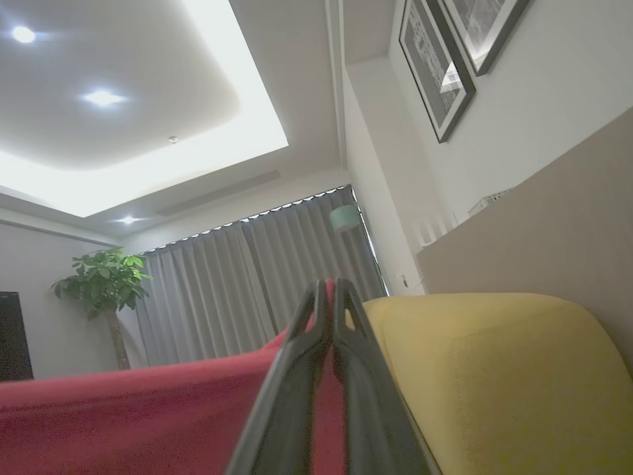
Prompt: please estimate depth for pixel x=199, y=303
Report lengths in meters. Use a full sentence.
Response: Pixel x=199, y=303 is at a depth of 3.962 meters.

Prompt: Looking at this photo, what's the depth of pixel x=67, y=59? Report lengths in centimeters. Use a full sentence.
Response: In camera coordinates, pixel x=67, y=59 has a depth of 194.3 centimeters.

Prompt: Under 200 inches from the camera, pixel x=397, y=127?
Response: yes

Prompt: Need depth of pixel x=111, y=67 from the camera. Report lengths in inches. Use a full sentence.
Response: In this image, the depth of pixel x=111, y=67 is roughly 81.8 inches.

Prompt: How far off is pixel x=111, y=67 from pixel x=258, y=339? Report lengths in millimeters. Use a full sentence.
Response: A string stretched from pixel x=258, y=339 to pixel x=111, y=67 would measure 2858 millimeters.

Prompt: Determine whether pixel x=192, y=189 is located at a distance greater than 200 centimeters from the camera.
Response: yes

